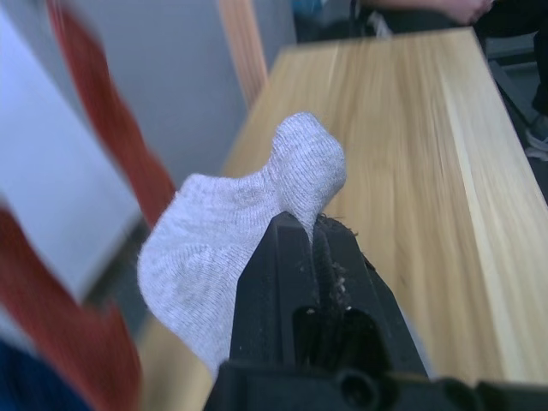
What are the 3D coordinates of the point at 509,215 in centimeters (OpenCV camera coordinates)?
(19.9, 0.9, 28.0)

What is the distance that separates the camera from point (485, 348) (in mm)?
222

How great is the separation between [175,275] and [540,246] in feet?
0.920

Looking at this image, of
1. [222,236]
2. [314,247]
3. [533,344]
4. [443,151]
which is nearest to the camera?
[314,247]

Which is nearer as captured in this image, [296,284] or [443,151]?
[296,284]

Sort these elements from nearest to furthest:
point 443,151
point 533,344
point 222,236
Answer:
point 222,236
point 533,344
point 443,151

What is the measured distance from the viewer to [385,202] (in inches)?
12.79

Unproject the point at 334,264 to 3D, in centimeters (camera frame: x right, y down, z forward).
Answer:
(1.3, 1.2, 6.9)

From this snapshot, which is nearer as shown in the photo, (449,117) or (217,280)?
(217,280)

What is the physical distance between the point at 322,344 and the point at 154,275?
63mm

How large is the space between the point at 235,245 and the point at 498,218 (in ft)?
0.878

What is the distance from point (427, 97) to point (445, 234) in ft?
0.672

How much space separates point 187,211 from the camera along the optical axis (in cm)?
12.9

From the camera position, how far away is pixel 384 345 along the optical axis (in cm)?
5.7

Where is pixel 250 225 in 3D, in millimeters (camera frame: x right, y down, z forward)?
(-7, 7, 111)

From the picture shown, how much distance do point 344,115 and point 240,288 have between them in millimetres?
396

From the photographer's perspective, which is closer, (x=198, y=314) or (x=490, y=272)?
(x=198, y=314)

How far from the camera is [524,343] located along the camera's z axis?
218 millimetres

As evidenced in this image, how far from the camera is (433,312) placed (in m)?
0.247

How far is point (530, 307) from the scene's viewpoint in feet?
0.754

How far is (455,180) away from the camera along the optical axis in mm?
315

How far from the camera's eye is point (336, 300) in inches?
2.48

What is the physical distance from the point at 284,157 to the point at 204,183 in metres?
0.050
